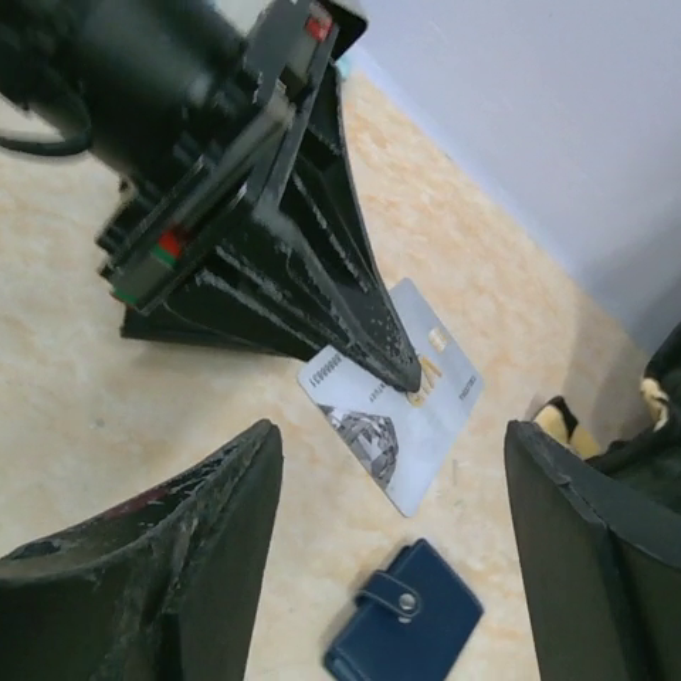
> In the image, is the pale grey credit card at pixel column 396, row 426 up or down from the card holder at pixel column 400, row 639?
up
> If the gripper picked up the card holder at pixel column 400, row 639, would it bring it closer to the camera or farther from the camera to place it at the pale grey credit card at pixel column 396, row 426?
closer
